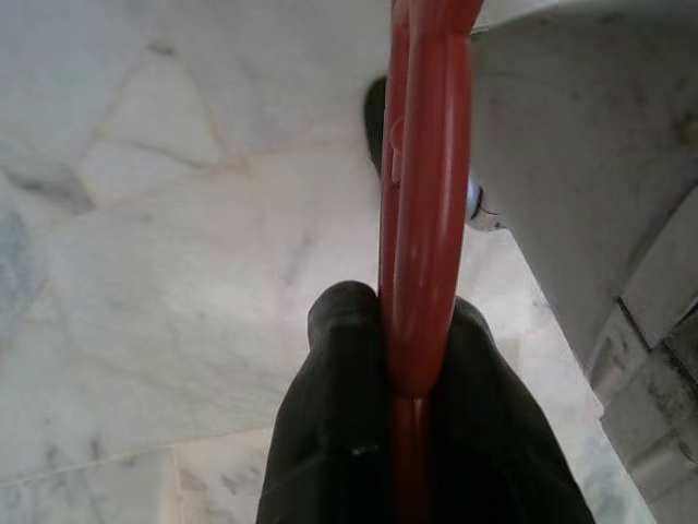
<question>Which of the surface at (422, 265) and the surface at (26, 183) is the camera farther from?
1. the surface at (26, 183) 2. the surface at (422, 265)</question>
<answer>1</answer>
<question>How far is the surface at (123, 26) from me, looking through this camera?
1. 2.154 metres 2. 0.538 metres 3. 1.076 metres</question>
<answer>2</answer>
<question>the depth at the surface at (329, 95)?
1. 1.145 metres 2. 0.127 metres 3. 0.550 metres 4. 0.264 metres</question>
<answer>3</answer>
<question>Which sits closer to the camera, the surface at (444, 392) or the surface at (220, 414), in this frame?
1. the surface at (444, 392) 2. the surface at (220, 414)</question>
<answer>1</answer>
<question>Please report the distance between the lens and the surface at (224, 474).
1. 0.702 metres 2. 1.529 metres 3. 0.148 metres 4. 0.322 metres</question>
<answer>1</answer>
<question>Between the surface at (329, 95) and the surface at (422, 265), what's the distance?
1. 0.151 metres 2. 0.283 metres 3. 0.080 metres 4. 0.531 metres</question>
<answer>4</answer>
